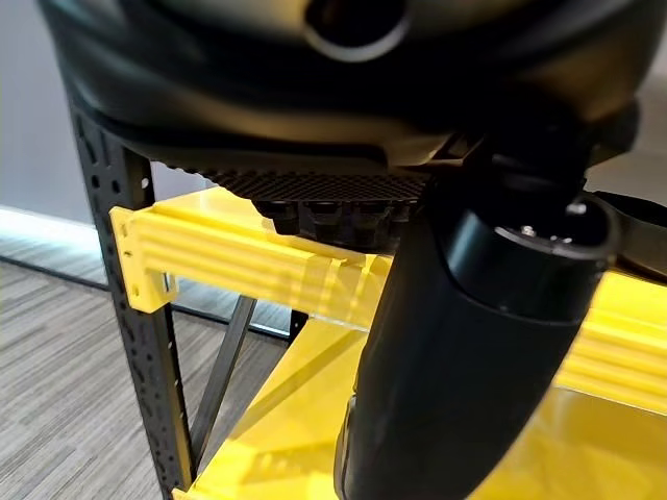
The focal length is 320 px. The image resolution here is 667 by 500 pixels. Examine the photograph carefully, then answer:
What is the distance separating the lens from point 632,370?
0.659 ft

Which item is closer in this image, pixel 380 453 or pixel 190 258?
pixel 380 453

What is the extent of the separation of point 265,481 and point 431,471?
485 millimetres

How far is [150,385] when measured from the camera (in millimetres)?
401

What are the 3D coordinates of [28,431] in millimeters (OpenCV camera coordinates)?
(-707, 367, 685)

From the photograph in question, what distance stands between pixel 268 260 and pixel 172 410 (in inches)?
12.53

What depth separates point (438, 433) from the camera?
0.271 feet

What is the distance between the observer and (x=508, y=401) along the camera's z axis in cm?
7.4

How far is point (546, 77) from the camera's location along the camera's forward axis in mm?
47

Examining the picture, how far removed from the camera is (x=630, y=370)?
0.201 meters

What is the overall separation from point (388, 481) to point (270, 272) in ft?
0.590

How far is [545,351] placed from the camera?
0.069 metres

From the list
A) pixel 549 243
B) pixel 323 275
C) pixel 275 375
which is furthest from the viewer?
pixel 275 375

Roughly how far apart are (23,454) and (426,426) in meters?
0.958

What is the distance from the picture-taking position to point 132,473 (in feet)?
2.092

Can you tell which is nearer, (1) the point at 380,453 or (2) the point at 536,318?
(2) the point at 536,318

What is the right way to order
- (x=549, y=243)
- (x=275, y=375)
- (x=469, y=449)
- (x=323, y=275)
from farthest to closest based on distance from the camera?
(x=275, y=375)
(x=323, y=275)
(x=469, y=449)
(x=549, y=243)

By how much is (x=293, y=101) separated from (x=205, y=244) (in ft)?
0.779

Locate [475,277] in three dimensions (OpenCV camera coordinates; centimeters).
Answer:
(2.6, 0.3, 6.4)

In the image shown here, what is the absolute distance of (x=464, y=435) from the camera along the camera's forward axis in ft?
0.265

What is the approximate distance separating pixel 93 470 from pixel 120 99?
0.872 meters

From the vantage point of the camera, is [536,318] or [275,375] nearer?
[536,318]

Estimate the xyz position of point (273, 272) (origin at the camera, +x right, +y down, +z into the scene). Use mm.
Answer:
(-59, 6, 247)
